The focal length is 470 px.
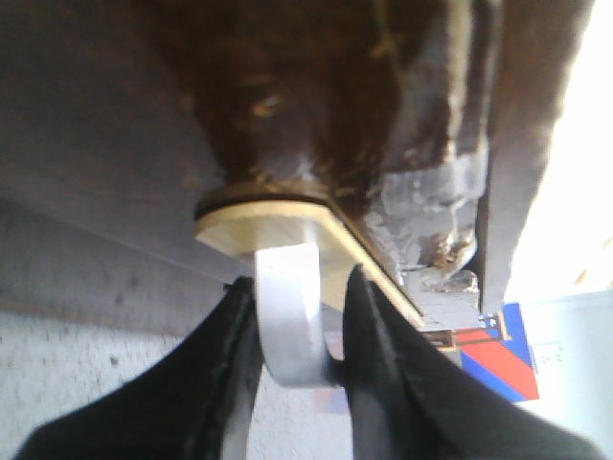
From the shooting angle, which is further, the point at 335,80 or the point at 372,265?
the point at 372,265

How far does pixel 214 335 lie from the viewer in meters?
0.089

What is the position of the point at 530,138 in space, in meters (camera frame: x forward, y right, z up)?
(0.083, 0.039, 0.012)

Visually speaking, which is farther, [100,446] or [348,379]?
[348,379]

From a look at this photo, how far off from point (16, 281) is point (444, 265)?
0.413 feet

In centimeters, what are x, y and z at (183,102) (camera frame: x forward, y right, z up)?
(6.0, -1.6, 1.4)

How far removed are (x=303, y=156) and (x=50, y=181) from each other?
0.139 ft

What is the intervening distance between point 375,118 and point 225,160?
25mm

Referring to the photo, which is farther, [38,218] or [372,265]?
[372,265]

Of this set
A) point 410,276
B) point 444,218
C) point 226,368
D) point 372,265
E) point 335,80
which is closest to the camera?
point 335,80

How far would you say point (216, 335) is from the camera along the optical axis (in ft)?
0.292

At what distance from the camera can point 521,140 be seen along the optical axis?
83 mm

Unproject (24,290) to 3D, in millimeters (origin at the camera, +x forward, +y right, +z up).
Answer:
(143, -85, -25)

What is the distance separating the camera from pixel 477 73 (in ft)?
0.193

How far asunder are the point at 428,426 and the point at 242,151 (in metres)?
0.049

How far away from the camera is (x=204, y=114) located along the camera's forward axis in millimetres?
63

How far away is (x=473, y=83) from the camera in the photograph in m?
0.061

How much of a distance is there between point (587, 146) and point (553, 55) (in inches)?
1.90

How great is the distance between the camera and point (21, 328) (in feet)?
0.584

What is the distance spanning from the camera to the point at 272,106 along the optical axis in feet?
0.203

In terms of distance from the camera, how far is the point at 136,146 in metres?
0.069

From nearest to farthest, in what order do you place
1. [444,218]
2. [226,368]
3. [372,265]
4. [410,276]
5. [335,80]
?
[335,80]
[226,368]
[444,218]
[372,265]
[410,276]
